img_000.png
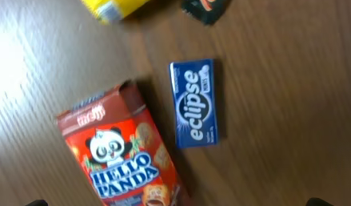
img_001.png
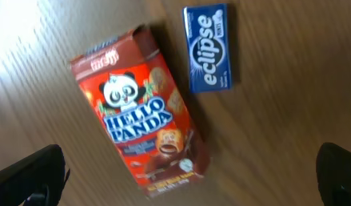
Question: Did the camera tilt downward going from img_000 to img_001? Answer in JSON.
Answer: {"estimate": "yes"}

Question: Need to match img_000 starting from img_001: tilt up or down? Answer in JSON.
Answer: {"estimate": "up"}

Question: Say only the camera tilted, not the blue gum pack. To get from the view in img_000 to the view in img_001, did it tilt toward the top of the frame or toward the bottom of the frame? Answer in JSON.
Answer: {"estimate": "toward the bottom of the frame"}

